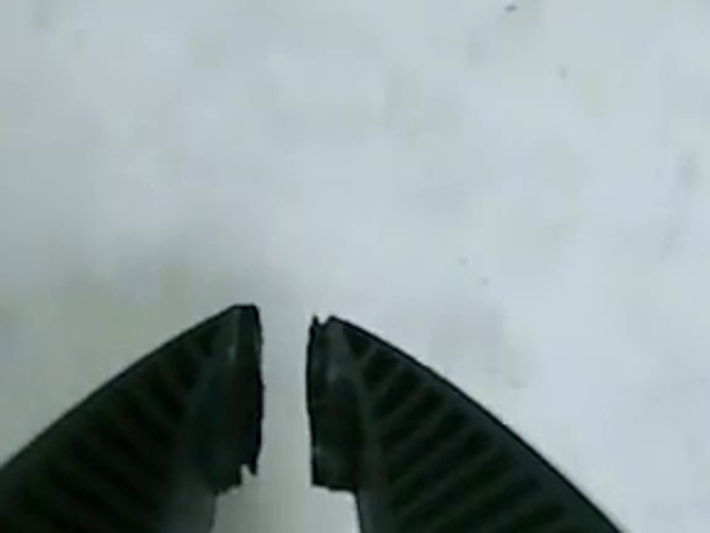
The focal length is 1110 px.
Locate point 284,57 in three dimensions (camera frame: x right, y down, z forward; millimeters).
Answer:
(-9, -27, 145)

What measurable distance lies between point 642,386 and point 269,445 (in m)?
0.05

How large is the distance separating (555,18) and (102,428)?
0.08 m

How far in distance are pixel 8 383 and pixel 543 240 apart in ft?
0.23

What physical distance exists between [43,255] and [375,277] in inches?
1.66

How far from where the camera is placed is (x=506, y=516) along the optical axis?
104mm

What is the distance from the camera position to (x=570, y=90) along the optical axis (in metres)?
0.15

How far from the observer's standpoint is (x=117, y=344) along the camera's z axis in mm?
140

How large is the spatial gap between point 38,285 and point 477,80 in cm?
6.3

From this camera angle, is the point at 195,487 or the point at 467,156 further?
the point at 467,156

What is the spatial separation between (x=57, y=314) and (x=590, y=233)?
2.75 inches

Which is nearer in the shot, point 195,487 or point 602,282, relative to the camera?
point 195,487

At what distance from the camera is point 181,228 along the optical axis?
0.14m

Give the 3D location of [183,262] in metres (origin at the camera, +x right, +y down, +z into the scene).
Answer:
(-0.022, 0.000, 0.141)

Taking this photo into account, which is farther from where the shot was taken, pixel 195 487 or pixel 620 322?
pixel 620 322

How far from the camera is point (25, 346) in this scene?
0.14 meters

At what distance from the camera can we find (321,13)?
145 mm

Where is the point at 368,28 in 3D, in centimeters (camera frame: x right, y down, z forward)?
(0.2, -3.1, 14.6)

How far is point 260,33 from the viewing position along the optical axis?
0.473 ft

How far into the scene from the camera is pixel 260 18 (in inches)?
5.69

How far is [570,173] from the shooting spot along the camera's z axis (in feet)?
0.48
